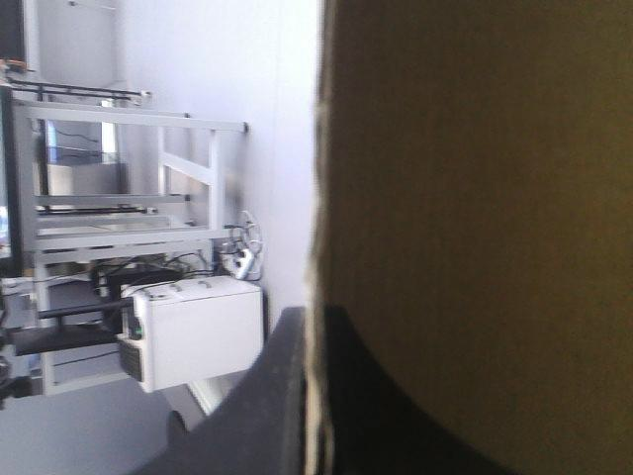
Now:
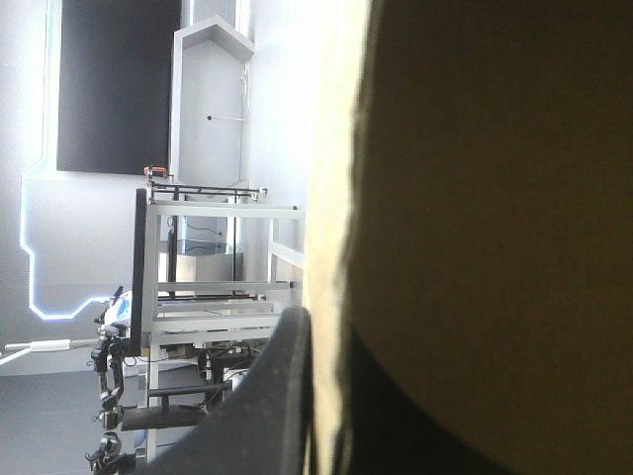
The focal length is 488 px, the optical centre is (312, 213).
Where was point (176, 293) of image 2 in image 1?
[52, 207]
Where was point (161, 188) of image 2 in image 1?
[21, 86]
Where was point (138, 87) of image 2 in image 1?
out of view
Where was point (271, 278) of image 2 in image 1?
[164, 191]
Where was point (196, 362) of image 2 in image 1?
[86, 279]
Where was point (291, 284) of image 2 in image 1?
[187, 197]
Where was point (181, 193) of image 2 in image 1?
[46, 93]
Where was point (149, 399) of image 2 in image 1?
[40, 320]
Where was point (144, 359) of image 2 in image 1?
[28, 279]
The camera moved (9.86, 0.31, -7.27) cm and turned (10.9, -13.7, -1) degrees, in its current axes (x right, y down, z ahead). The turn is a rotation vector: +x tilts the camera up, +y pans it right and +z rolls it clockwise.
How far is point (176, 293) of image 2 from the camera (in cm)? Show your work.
Match in image 1: (52, 207)
Lens distortion: small
Without the rotation = (52, 207) rotated by (-10.9, 13.7, 1) degrees = (184, 294)
Parallax in x = 184 - 176 = 8 px, too small to triangulate
Depth by eye ≈ 392.8 cm
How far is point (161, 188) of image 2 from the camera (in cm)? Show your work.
Match in image 1: (21, 86)
Lens distortion: small
Without the rotation = (21, 86) rotated by (-10.9, 13.7, 1) degrees = (169, 186)
Parallax in x = 169 - 161 = 8 px, too small to triangulate
Depth by eye ≈ 428.6 cm
